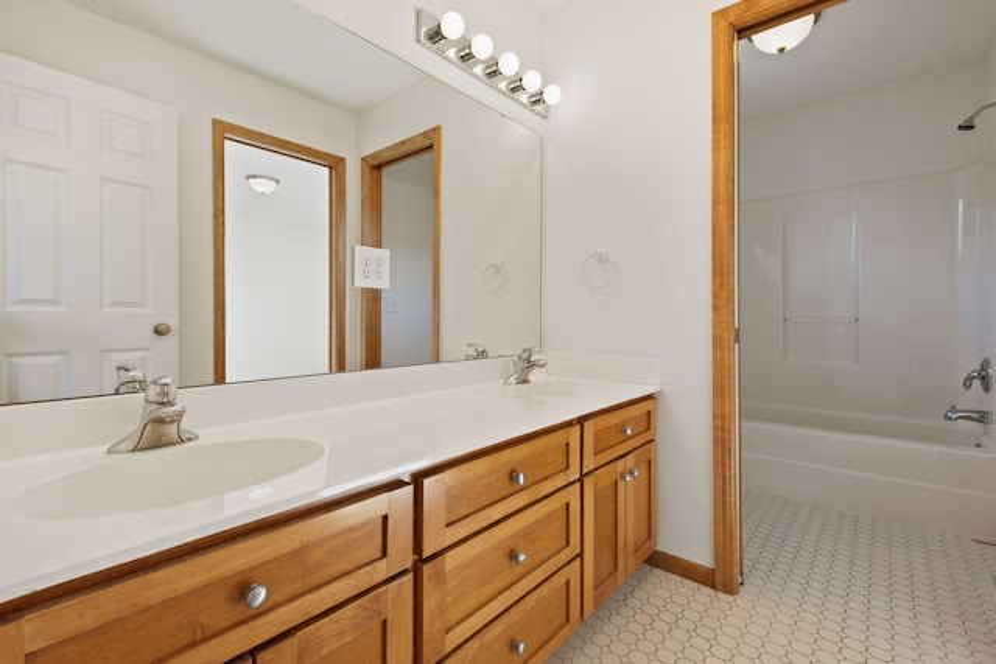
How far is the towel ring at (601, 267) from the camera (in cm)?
188.7
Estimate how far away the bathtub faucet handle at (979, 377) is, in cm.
224.4
